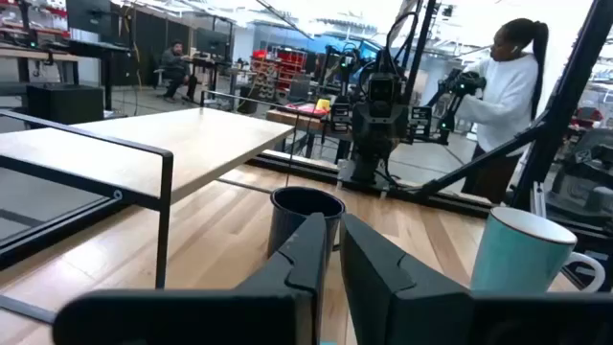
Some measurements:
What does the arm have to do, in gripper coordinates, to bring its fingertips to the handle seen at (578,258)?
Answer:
right 0.321 m, then down 0.170 m, then forward 0.225 m
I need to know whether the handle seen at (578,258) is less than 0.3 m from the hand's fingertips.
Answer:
no
